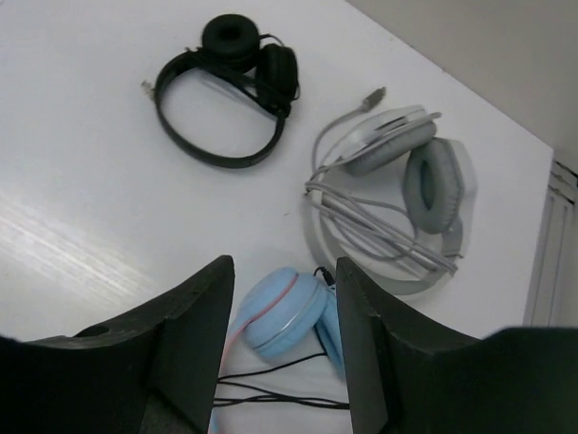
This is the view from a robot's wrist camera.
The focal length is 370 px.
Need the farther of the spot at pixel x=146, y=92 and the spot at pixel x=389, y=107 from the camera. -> spot at pixel x=389, y=107
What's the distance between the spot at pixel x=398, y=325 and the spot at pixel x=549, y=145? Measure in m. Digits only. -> 0.688
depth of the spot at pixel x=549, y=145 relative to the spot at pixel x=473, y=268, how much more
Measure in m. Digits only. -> 0.121
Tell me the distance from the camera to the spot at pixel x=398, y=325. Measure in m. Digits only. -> 0.079
